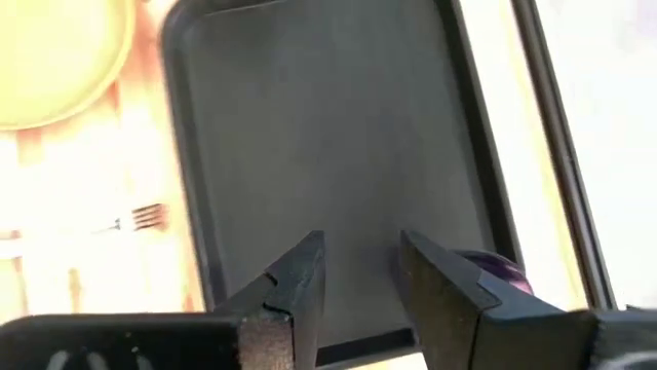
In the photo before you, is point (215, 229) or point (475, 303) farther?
point (215, 229)

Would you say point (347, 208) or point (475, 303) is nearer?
point (475, 303)

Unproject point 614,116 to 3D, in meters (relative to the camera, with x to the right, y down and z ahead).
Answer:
(0.364, -0.090, 0.429)

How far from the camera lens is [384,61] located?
406 millimetres

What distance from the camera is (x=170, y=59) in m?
0.382

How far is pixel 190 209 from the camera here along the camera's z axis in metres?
0.366

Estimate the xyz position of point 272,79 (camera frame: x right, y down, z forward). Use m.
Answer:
(-0.075, -0.127, 0.398)

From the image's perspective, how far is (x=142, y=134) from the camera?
1.283 ft

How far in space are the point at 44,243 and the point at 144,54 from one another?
0.804 feet

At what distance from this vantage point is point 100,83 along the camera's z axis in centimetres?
39.2

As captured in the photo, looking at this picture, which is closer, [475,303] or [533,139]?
[475,303]

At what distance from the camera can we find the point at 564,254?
39.8cm

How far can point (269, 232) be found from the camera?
1.264ft

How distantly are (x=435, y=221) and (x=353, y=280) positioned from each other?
0.389 feet

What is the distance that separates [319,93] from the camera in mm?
399

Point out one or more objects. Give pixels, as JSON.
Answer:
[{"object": "cup", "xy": [495, 269]}]

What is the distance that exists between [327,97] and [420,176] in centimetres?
14.5

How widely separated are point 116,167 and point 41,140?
93 mm
